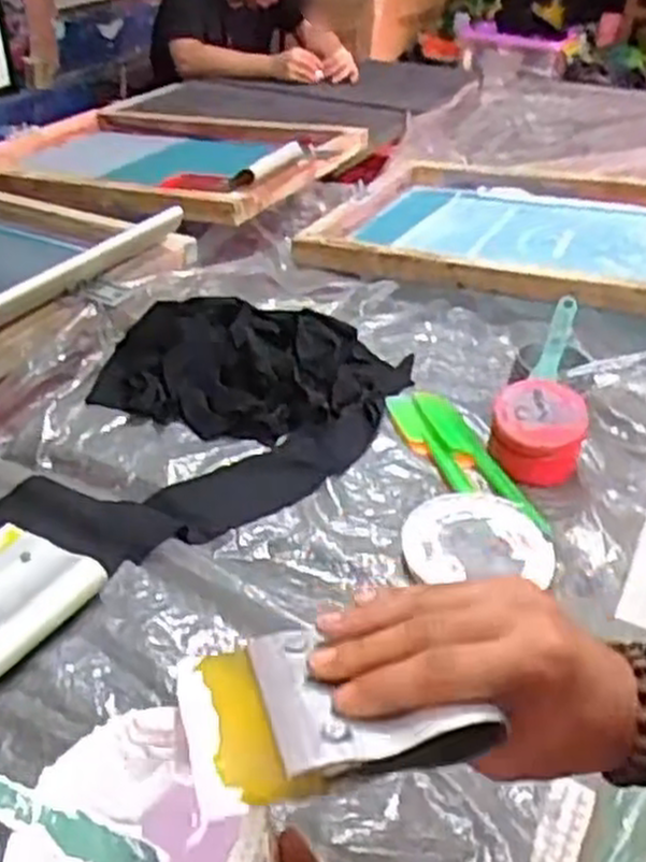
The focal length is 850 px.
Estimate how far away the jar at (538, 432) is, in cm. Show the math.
Opposite edges: (538, 378), (538, 487)
True size ≈ 11.2 cm
Apparent size = 487 - 378 = 109 px
Distance = focal length * true size / apparent size = 850 * 11.2 / 109 = 87.3 cm
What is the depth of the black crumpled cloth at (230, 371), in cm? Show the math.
Opposite edges: (122, 337), (410, 386)
True size ≈ 34.3 cm
Apparent size = sqrt((410 - 122)^2 + (386 - 337)^2) = 292 px
Distance = focal length * true size / apparent size = 850 * 34.3 / 292 = 99.8 cm
